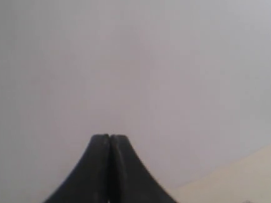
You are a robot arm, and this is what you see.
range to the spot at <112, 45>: 64 cm
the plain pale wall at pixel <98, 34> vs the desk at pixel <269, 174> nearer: The plain pale wall
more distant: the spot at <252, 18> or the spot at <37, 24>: The spot at <252, 18>
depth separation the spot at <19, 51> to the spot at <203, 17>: 21 cm
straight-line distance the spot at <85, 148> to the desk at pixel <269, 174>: 53 cm
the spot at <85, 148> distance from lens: 67 cm
